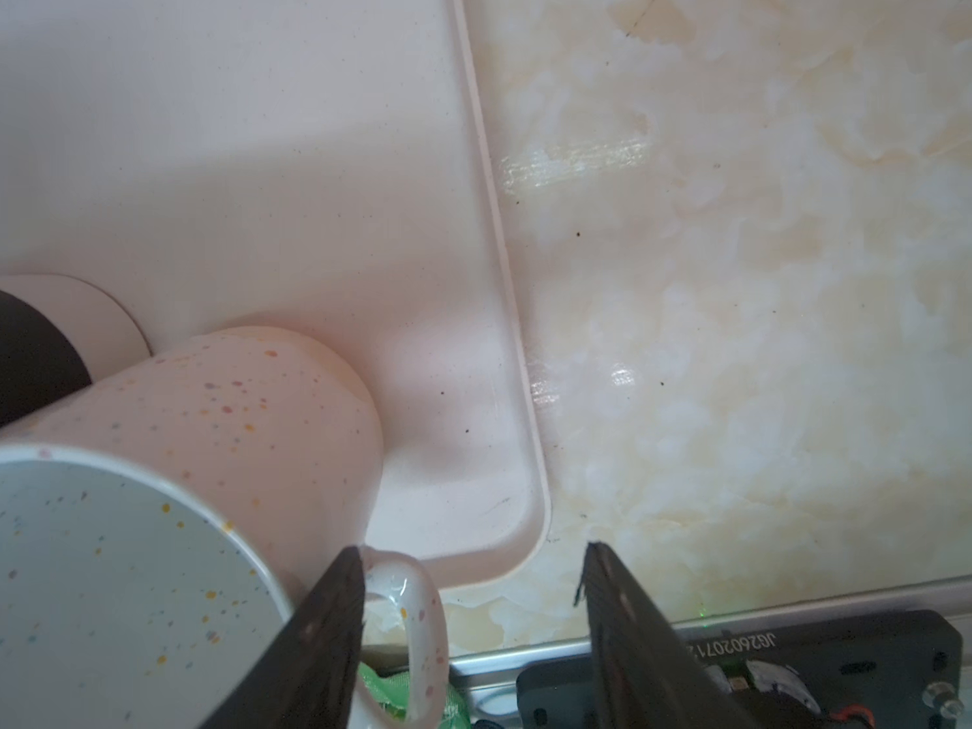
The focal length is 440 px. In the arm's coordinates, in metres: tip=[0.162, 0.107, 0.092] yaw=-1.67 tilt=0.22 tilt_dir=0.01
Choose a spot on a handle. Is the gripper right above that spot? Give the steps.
Handle: at (404, 572)
Spot straight below the gripper: (476, 407)
Error right in the image ~ -0.016 m
Error up in the image ~ -0.007 m
Image right, in the arm's axes = (cos(yaw), sin(yaw)) = (cos(-1.67), sin(-1.67)) = (-0.099, -0.995)
Image up, in the arm's axes = (-sin(yaw), cos(yaw)) = (0.995, -0.099)
Move = error right * image right + error up * image up = -0.016 * (-0.099, -0.995) + (-0.007) * (0.995, -0.099) = (-0.005, 0.017) m
Goal = tip + move = (0.162, 0.107) + (-0.005, 0.017) = (0.157, 0.124) m
Distance to move = sqrt((-0.005)**2 + 0.017**2) = 0.018 m
Lined up (within 0.02 m)? 0.018 < 0.02, so yes
